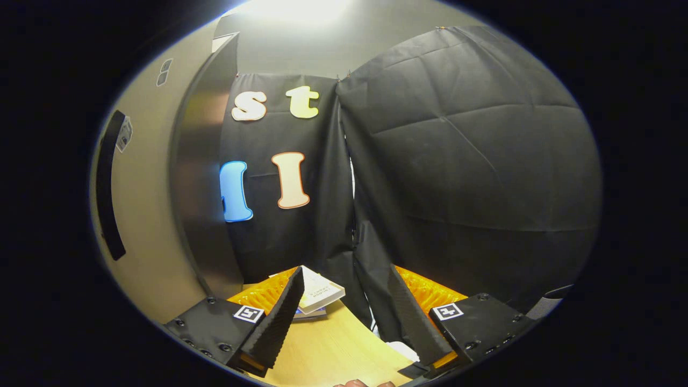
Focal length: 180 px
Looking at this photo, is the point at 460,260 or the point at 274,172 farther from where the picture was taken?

the point at 274,172

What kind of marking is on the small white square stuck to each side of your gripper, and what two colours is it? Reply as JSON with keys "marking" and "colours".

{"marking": "square fiducial tag pattern", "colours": ["black", "white"]}

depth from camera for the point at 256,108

about 683mm

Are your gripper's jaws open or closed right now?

They are open

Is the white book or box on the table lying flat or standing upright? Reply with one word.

flat

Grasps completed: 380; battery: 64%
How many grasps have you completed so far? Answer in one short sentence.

I have completed 380 grasps.

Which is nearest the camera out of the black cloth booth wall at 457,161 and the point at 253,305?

the point at 253,305

